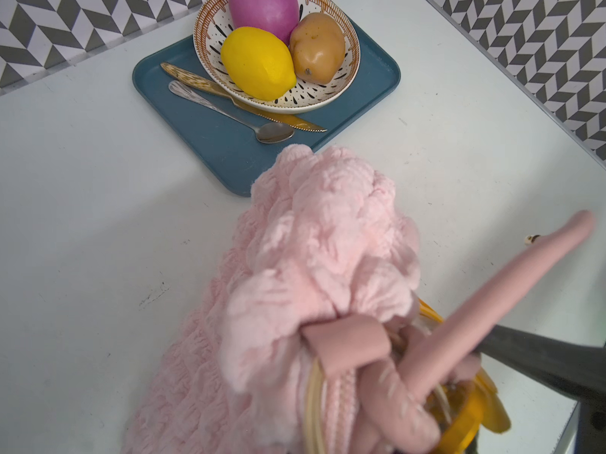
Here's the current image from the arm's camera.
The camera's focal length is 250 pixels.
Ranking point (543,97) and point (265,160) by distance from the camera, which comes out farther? point (543,97)
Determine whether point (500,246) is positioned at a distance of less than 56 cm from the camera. Yes
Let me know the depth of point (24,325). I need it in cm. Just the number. 25.3
